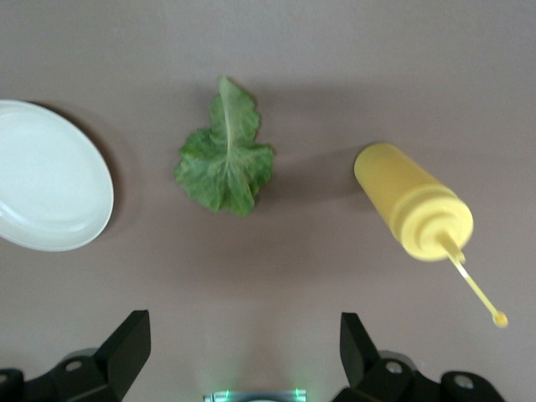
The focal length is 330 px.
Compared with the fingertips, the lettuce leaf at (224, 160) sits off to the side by 0.042 metres left.
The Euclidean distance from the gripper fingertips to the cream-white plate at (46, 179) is 0.391 metres.
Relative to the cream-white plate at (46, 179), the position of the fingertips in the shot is lower.
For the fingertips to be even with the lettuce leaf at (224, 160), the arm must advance 0.246 metres.
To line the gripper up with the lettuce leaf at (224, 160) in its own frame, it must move 0.083 metres up.
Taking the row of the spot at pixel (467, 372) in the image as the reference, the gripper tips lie above it.
